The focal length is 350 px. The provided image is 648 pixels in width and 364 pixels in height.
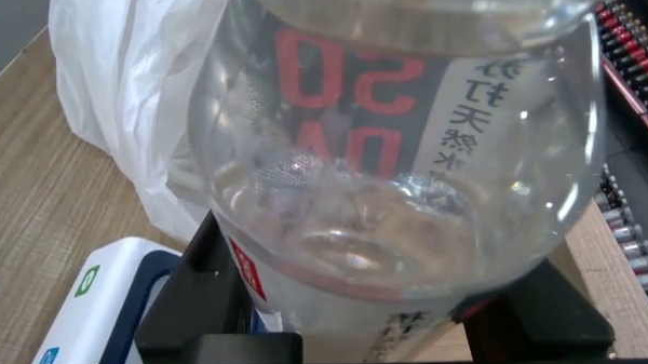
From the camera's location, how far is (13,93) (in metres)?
0.23

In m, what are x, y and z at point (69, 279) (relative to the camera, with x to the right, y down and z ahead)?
(-0.158, 0.060, 0.214)

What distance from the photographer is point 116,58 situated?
0.23 m

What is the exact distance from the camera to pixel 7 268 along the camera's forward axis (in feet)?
0.64

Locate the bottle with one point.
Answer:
(403, 160)

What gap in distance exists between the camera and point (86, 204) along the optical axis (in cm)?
23.9

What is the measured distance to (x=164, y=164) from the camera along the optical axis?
220 mm

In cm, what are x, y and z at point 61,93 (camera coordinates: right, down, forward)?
(-19.1, -6.4, 25.1)

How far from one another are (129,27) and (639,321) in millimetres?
360

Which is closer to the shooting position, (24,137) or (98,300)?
(98,300)

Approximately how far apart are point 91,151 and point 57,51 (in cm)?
7.6

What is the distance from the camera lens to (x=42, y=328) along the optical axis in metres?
0.20

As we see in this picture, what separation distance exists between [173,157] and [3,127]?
0.346 ft

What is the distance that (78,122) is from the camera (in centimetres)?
24.8

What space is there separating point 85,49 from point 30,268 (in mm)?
146

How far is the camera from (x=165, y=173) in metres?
0.22

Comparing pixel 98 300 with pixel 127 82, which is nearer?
pixel 98 300

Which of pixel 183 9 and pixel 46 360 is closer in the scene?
pixel 46 360

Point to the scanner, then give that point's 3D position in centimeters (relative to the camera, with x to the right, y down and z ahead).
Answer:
(106,306), at (-11.2, 6.4, 17.7)
